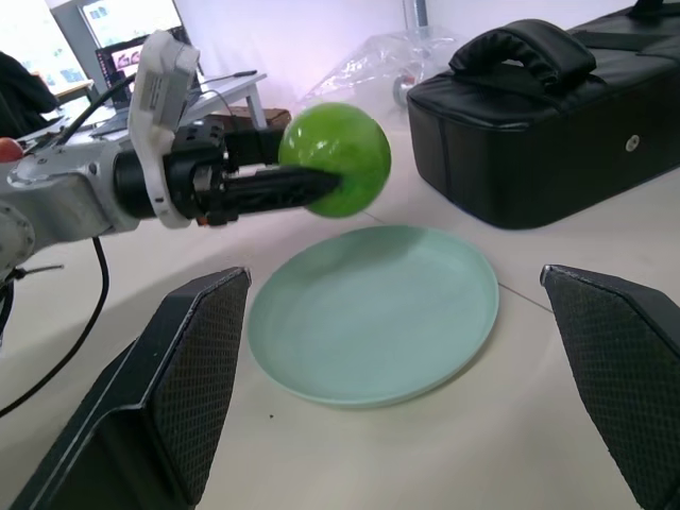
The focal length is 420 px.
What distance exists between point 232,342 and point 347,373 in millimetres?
213

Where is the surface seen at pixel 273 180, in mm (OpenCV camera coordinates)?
(-41, -49, 281)

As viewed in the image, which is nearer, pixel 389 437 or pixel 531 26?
pixel 389 437

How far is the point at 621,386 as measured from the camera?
74mm

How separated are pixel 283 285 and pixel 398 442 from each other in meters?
0.18

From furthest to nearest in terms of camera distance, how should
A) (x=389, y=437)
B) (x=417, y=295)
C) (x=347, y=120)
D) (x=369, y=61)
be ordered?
(x=369, y=61) > (x=417, y=295) > (x=347, y=120) > (x=389, y=437)

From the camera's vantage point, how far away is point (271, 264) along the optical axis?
17.04 inches

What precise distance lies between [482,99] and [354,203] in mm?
173

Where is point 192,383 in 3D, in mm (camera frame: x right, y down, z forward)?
(-23, 21, 68)

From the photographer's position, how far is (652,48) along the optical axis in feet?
1.23

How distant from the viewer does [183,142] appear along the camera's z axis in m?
0.29

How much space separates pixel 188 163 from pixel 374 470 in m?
0.22

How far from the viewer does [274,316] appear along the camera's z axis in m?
0.35

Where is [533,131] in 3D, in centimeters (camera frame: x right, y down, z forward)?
(15.6, -9.7, 33.0)

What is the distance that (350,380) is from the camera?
0.28 m

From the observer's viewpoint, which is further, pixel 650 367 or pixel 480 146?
pixel 480 146

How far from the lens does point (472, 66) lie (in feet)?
1.39

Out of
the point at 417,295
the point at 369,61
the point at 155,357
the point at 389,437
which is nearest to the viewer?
the point at 155,357

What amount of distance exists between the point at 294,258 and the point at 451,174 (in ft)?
0.59

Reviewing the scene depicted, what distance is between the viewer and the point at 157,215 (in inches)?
11.31

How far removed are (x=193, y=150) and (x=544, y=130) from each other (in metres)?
0.27

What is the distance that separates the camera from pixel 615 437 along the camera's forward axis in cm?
7.6
